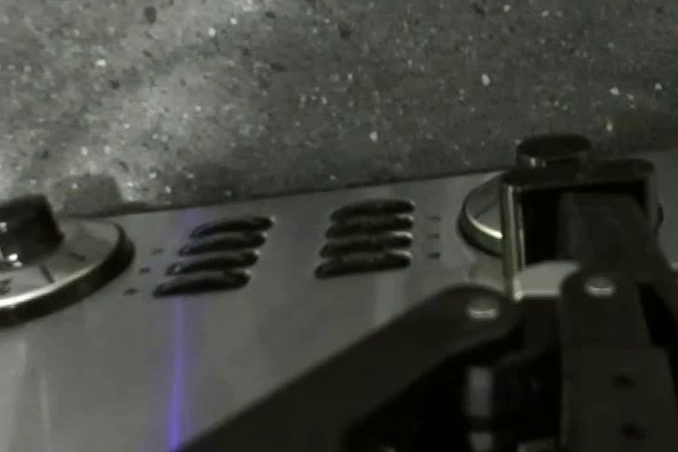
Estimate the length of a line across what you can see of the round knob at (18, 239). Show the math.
True size ≈ 1.7 cm
Edge pixels: (5, 200), (28, 265)
Apparent size = √((28 - 5)² + (265 - 200)²) = 69 px
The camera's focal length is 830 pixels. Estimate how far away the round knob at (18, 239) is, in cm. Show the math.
Depth = focal length × true size / apparent size = 830 × 1.7 / 69 = 20.4 cm
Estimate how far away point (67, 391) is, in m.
0.166
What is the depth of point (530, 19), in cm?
23.7
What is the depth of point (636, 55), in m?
0.241
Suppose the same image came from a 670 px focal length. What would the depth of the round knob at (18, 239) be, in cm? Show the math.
Depth = focal length × true size / apparent size = 670 × 1.7 / 69 = 16.5 cm
